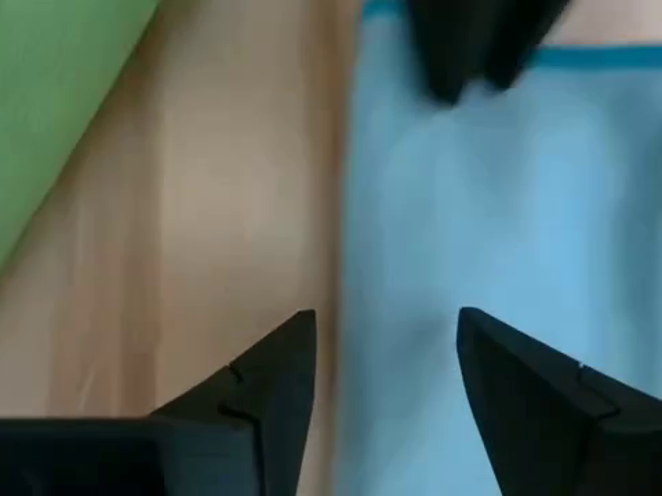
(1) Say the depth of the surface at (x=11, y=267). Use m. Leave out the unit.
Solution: 0.104
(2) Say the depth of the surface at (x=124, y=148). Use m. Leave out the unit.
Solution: 0.111
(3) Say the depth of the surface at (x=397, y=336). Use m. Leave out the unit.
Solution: 0.126
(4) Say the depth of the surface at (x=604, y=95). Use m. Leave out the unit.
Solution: 0.149
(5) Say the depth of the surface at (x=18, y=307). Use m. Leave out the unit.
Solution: 0.103
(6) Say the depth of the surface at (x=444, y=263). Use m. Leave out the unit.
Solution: 0.131
